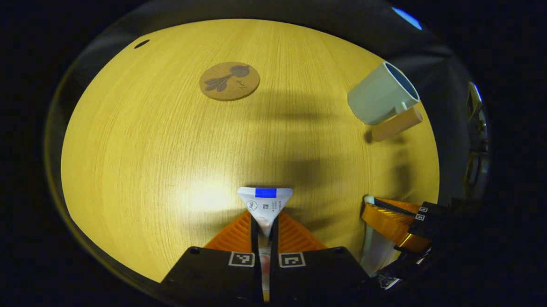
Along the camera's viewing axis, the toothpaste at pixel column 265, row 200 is 12 cm out.
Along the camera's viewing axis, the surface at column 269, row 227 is 11 cm out.
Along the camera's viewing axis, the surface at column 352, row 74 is 24 cm out.
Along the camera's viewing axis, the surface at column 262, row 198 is 12 cm out.
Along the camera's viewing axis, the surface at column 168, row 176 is 13 cm out.
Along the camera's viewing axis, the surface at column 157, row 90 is 15 cm out.
